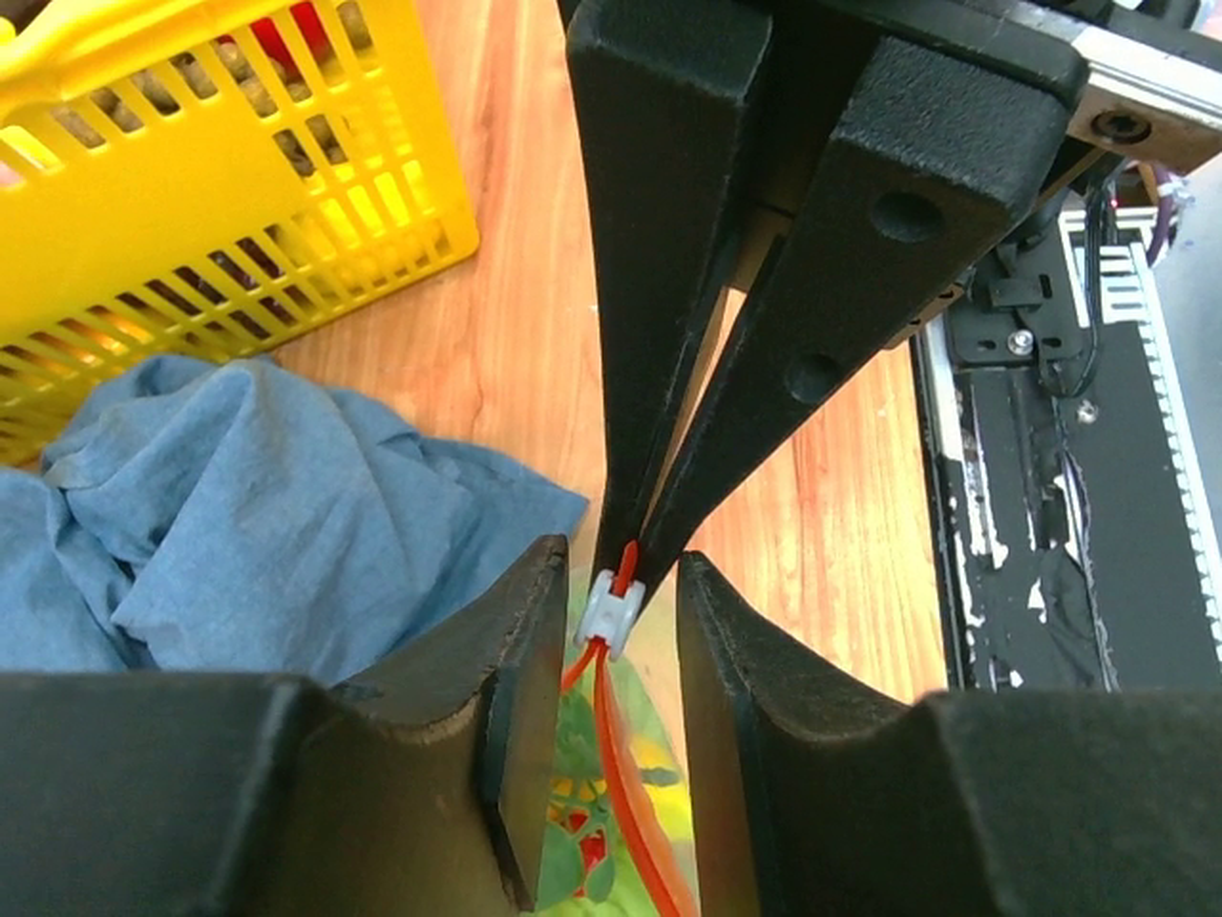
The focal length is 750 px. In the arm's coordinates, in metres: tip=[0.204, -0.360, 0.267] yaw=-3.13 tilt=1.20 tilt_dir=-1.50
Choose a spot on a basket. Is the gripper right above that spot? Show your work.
Basket: at (231, 170)
Where the gripper would land: (619, 557)
Gap right in the picture ≈ -0.186 m
Gap up in the picture ≈ 0.185 m
Picture right, in the arm's axes = (cos(yaw), sin(yaw)) = (cos(-3.13), sin(-3.13)) = (-1.000, -0.012)
Picture up, in the arm's axes = (-sin(yaw), cos(yaw)) = (0.012, -1.000)
Move = gap right × picture right + gap up × picture up = -0.186 × (-1.000, -0.012) + 0.185 × (0.012, -1.000) = (0.188, -0.183) m
Target = tip + move = (0.204, -0.360) + (0.188, -0.183) = (0.392, -0.543) m
Distance to move = √(0.188² + (-0.183)²) = 0.262 m
Lined up (within 0.02 m)? 0.262 ≥ 0.02, so no
